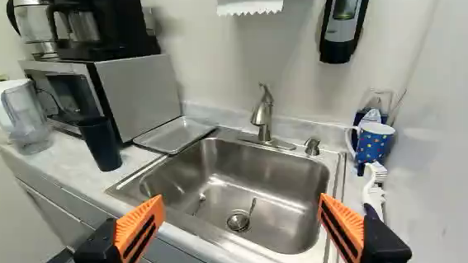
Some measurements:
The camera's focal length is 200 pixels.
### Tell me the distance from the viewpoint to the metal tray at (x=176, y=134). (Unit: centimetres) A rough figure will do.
In this image, the depth of the metal tray at (x=176, y=134) is roughly 87 cm.

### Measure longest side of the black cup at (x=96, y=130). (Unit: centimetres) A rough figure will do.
Judging from the image, the black cup at (x=96, y=130) is about 17 cm long.

